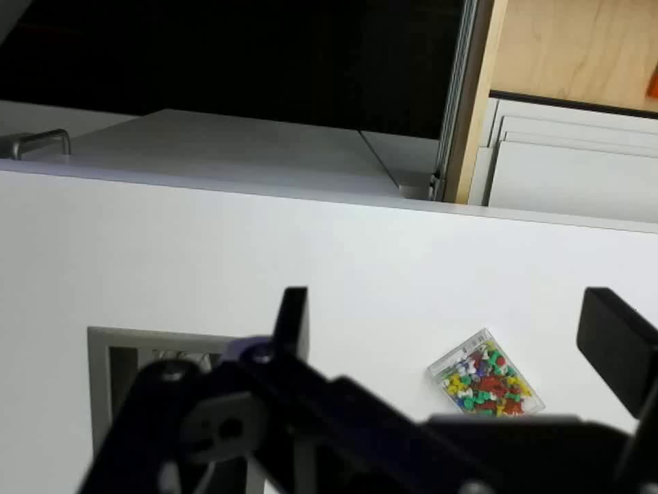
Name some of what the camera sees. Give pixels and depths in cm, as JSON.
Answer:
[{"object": "white countertop", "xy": [345, 254], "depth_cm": 43.7}]

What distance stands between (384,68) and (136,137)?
71.7 cm

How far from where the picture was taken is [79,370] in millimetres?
467

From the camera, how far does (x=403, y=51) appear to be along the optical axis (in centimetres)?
125.6

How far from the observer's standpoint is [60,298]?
442 millimetres

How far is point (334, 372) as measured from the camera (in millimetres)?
475

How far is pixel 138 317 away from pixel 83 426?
0.13 m

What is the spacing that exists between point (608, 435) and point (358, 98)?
4.161 ft

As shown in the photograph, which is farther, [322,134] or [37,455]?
[322,134]

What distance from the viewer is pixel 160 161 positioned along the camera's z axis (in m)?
0.61

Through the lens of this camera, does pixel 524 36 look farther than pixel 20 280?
Yes

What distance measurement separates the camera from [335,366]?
1.550 ft

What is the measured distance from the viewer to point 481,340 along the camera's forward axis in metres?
0.47

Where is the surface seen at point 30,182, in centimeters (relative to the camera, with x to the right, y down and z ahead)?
(-23.5, -5.1, 40.6)

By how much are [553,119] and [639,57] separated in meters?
0.14

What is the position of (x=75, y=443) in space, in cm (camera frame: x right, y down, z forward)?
(-24.3, 18.9, 49.1)

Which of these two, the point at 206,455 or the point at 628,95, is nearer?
the point at 206,455

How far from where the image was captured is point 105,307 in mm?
446
